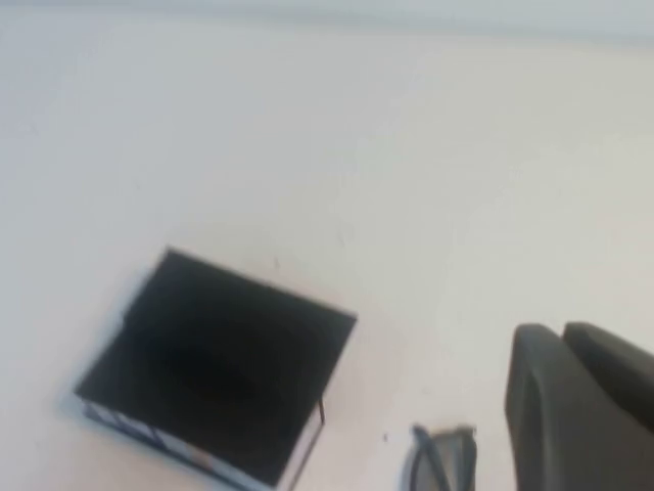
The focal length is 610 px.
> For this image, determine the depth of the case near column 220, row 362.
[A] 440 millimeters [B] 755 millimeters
A
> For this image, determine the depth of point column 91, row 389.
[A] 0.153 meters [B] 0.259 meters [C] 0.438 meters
C
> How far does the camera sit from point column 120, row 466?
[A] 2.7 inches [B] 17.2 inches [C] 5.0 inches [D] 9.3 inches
B
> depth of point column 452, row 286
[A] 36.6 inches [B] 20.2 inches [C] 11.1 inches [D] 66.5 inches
B
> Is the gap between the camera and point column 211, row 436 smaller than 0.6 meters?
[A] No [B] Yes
B
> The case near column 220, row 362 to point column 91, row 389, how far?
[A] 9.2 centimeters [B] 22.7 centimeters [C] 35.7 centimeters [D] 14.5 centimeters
A
